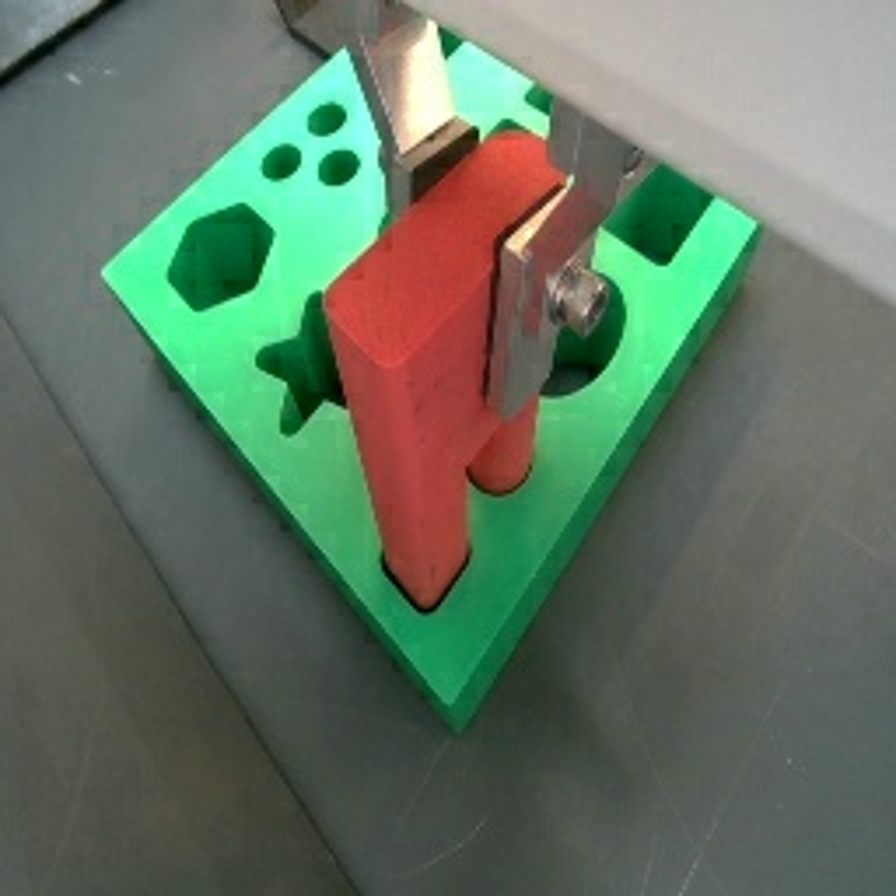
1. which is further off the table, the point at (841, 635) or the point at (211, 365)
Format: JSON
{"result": "point at (211, 365)"}
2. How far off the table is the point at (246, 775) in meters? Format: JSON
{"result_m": 0.016}
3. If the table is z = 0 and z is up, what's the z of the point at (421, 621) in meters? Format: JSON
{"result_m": 0.049}
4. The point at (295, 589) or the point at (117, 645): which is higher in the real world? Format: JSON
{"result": "point at (117, 645)"}
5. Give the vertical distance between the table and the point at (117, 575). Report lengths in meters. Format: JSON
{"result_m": 0.020}
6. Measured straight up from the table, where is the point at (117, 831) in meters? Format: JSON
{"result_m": 0.051}
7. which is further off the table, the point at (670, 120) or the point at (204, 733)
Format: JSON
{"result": "point at (670, 120)"}
